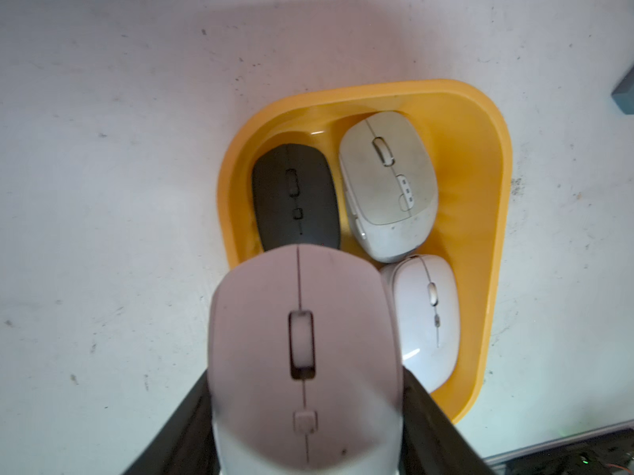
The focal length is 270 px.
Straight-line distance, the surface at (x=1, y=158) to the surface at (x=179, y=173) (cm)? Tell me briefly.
Around 10.7 centimetres.

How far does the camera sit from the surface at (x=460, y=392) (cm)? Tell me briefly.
Somewhere near 22.1 centimetres.

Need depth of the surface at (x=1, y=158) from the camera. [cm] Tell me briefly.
Roughly 16.4 centimetres from the viewpoint.

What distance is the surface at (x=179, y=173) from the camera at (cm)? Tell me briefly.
18.3 centimetres from the camera.

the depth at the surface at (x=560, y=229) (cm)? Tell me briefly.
It's 25.8 centimetres away.

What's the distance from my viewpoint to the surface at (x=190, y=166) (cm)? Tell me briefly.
18.3 centimetres or so.

